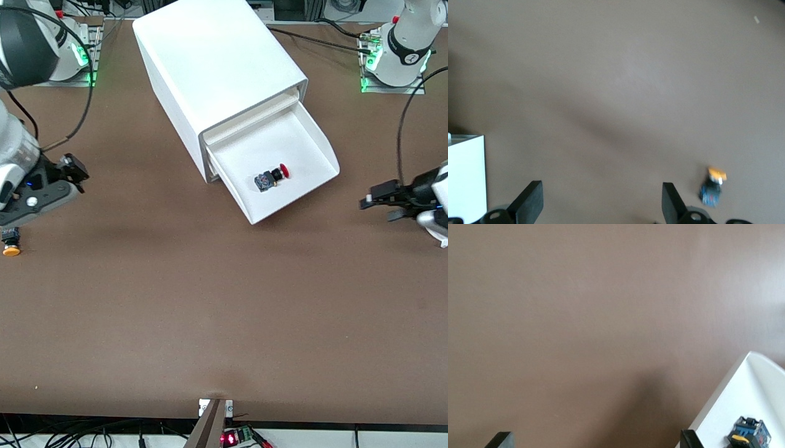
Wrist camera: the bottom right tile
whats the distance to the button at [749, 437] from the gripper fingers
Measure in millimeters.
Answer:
231 mm
